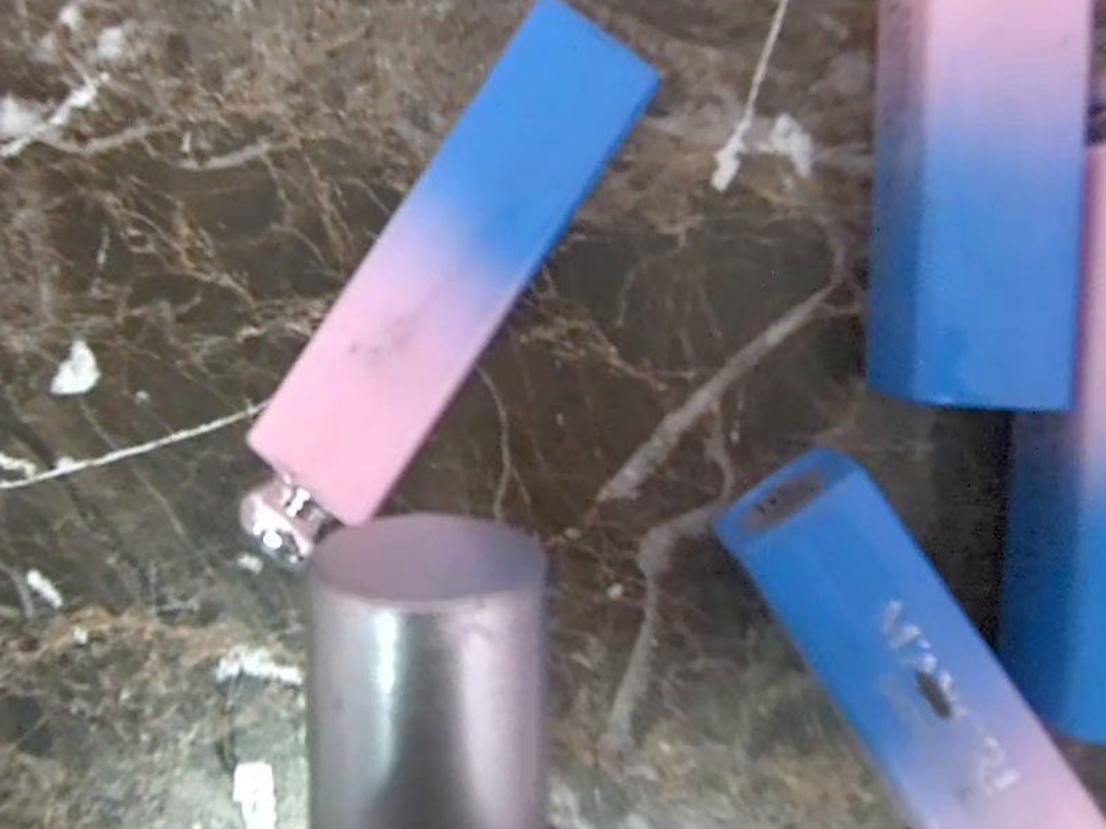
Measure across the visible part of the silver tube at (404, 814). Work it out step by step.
Real span ≈ 2.0 cm
Opposite edges: (311, 815), (546, 813)
Span in pixels = √((546 − 311)² + (815 − 813)²) = 235 px
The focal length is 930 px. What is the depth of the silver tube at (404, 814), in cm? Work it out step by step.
Depth = focal length × real span / span in pixels = 930 × 2.0 / 235 = 7.9 cm
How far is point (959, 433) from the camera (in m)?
0.14
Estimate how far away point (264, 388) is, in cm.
14.6
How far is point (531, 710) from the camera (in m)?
0.08
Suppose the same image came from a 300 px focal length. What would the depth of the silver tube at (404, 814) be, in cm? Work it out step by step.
Depth = focal length × real span / span in pixels = 300 × 2.0 / 235 = 2.6 cm
